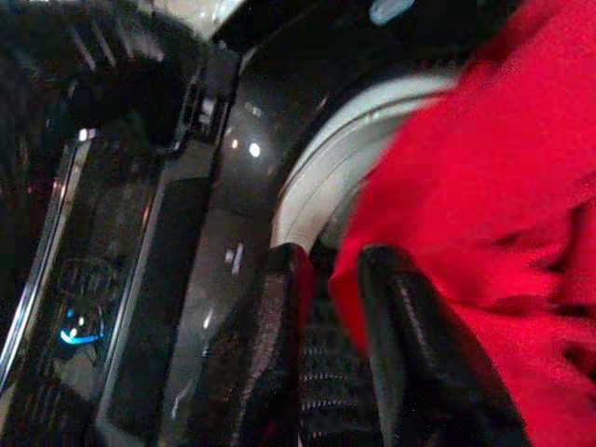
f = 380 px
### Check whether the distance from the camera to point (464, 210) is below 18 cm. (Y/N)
Y

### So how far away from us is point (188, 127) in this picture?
Roughly 37.2 cm

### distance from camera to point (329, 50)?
Roughly 36.5 cm

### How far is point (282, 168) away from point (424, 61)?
Roughly 18.7 cm

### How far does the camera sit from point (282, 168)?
Roughly 43.8 cm

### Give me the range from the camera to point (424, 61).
Roughly 32.5 cm

